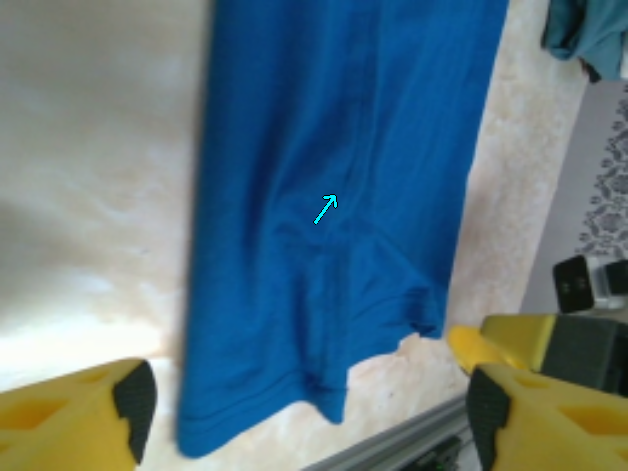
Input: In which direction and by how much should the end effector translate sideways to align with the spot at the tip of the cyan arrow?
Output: Right by 1.1 cm.
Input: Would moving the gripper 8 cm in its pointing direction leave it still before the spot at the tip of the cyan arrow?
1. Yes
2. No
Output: 1
